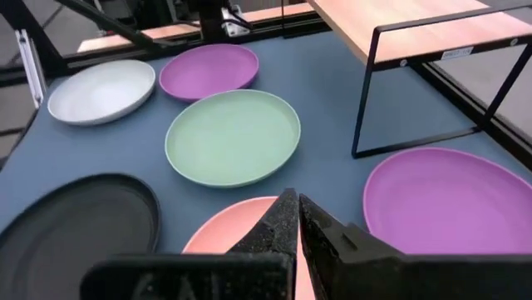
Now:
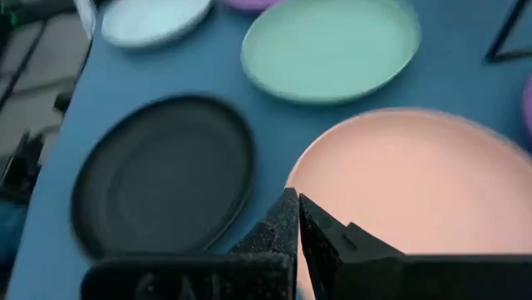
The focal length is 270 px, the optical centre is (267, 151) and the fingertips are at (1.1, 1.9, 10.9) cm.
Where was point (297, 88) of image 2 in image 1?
[207, 172]
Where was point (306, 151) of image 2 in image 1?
[207, 223]
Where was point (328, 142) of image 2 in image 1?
[226, 216]
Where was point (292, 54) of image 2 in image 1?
[208, 142]
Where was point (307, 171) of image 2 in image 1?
[205, 238]
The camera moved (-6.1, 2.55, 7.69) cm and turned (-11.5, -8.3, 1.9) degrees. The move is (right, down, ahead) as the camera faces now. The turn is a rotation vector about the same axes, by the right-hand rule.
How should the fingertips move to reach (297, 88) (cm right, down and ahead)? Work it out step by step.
Match in image 1: (207, 172)
Lens distortion: small
Corrected for the turn = (207, 172) rotated by (11.5, 8.3, -1.9) degrees = (247, 119)
Shift in x = 247 - 297 = -50 px
Pixels from centre = 247 - 267 = -20 px
Depth = (focal length · move right - pixels from centre · move ahead) / shift = (270 · (-6.1) - (-20) · 7.69) / (-50) = (-1647 - (-153.8)) / (-50) = -1493.2 / (-50) = 29.9 cm
Right of the camera = (x - centre x) · depth / focal length = (297 - 267) · 29.9 / 270 = 3.3 cm
Down from the camera = (y - centre y) · depth / focal length = (88 - 151) · 29.9 / 270 = -7.0 cm
Offset = (right, down, depth) - fingertips = (3.3, -7.0, 29.9) - (1.1, 1.9, 10.9) = (2.2, -8.9, 19.0) cm
Would closing now pinch that exact spot? no
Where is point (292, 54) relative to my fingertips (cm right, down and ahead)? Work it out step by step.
Match in image 1: (208, 142)
Lens distortion: small
Corrected for the turn = (208, 142) rotated by (11.5, 8.3, -1.9) degrees = (246, 89)
Shift in x = 246 - 292 = -46 px
Pixels from centre = 246 - 267 = -21 px
Depth = (focal length · move right - pixels from centre · move ahead) / shift = (270 · (-6.1) - (-21) · 7.69) / (-46) = (-1647 - (-161.49)) / (-46) = -1485.51 / (-46) = 32.3 cm
Right of the camera = (x - centre x) · depth / focal length = (292 - 267) · 32.3 / 270 = 3.0 cm
Down from the camera = (y - centre y) · depth / focal length = (54 - 151) · 32.3 / 270 = -11.6 cm
Offset = (right, down, depth) - fingertips = (3.0, -11.6, 32.3) - (1.1, 1.9, 10.9) = (1.9, -13.5, 21.4) cm
Would closing now pinch that exact spot? no
